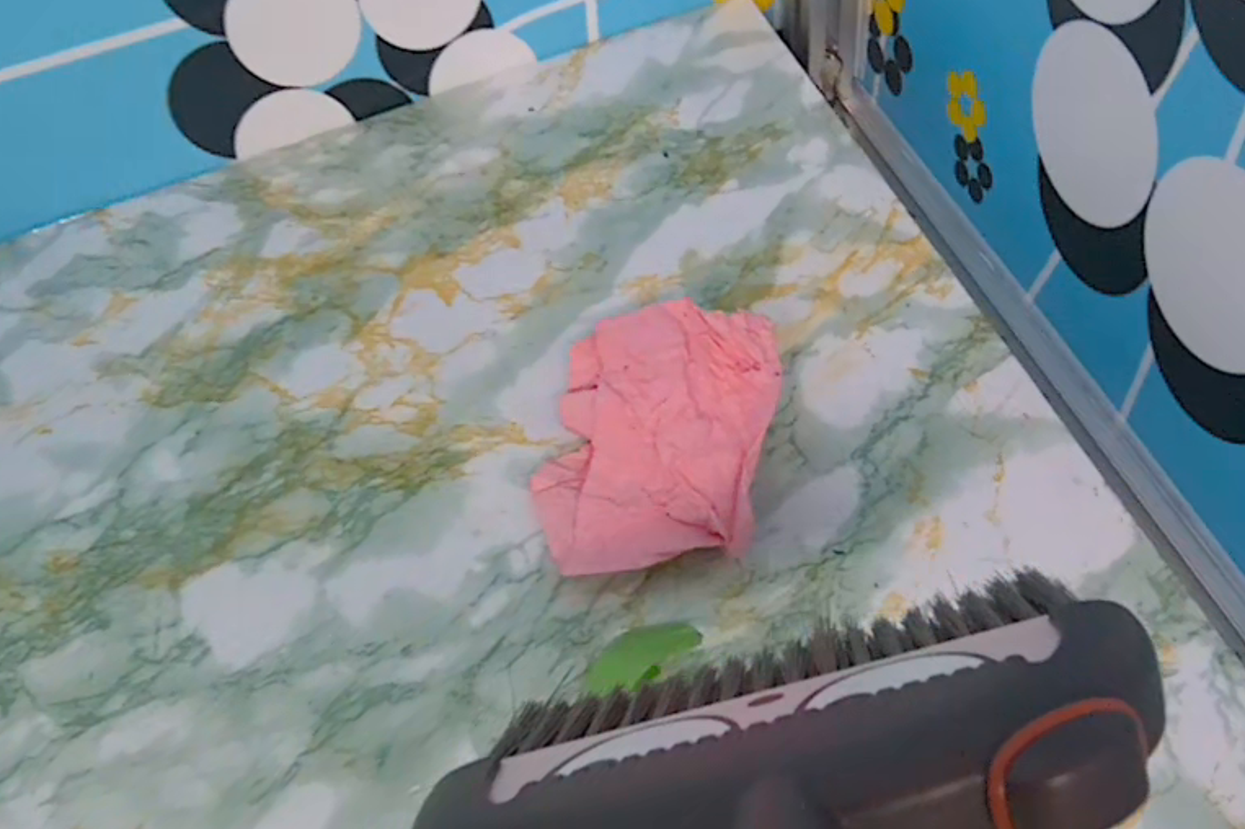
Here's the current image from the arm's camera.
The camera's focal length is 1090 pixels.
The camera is 36 centimeters above the countertop.
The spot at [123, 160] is 2 centimeters above the countertop.
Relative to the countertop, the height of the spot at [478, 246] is 0 centimeters.
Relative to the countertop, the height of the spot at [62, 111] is 5 centimeters.
